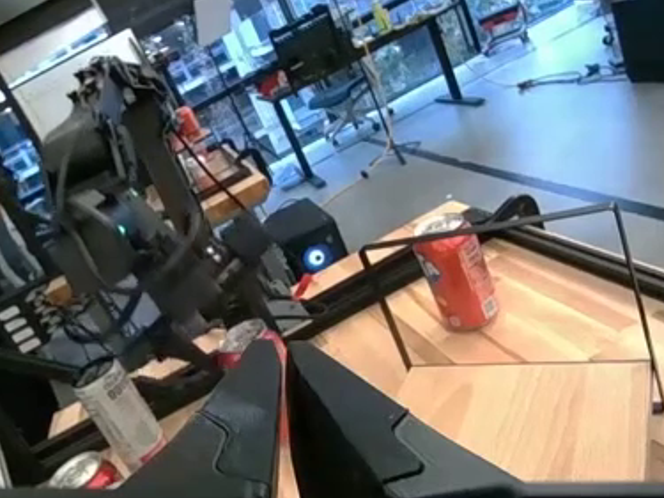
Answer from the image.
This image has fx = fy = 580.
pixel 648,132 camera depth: 9 feet
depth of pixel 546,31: 14 feet
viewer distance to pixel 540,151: 9 feet
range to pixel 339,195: 11 feet
